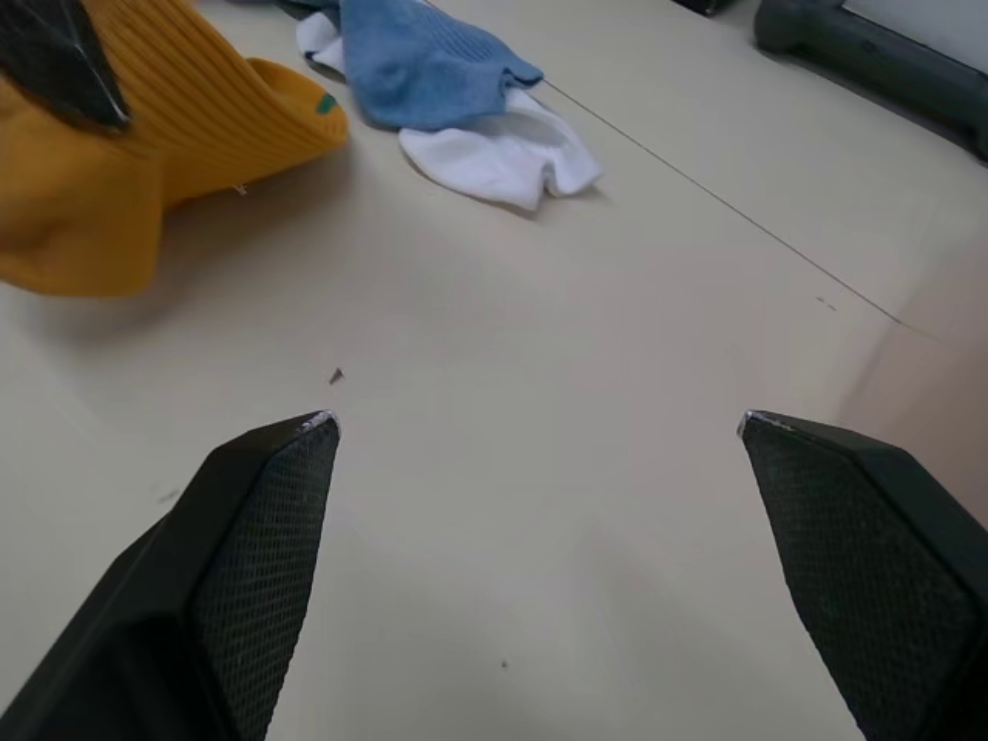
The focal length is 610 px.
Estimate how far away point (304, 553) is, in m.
0.086
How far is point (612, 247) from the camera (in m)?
0.277
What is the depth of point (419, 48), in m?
0.305
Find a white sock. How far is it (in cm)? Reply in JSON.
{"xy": [522, 153], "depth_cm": 29.0}
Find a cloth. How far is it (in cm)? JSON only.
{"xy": [423, 70], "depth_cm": 30.1}
